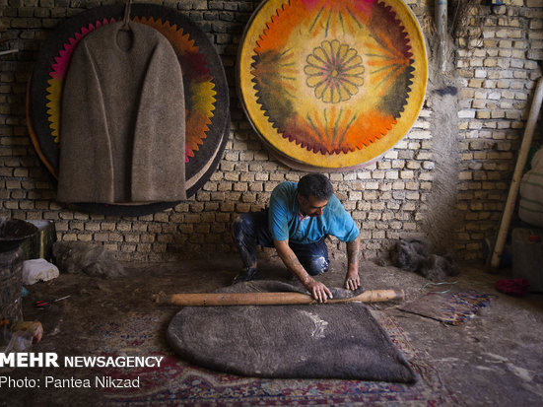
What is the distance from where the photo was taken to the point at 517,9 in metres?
3.74

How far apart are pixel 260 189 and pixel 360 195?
891 mm

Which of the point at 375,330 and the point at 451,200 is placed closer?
the point at 375,330

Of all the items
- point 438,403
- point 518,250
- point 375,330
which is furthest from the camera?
point 518,250

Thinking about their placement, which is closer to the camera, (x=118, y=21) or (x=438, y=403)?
(x=438, y=403)

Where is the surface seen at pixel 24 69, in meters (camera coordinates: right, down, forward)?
(-2.07, -1.12, 3.74)

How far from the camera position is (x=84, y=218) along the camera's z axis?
12.8 feet

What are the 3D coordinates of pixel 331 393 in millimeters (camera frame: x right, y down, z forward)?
(275, 869, 2001)

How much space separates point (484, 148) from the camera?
3.90 metres

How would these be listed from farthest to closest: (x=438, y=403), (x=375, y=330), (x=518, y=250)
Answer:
(x=518, y=250), (x=375, y=330), (x=438, y=403)

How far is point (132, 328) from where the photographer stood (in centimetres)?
265

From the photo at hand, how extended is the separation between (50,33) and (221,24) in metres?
1.41

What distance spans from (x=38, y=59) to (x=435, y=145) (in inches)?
134

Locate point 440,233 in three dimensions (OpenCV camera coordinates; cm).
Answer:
(154, 27, 398)

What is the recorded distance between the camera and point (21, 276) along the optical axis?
263 cm

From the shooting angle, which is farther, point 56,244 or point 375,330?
point 56,244

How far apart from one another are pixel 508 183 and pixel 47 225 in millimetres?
4060

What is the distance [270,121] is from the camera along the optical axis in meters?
3.68

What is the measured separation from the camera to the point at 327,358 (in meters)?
2.24

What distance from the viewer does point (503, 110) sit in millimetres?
3850

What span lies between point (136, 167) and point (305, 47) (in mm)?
1692

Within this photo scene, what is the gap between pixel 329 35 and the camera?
3656 mm

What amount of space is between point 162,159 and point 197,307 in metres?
1.34
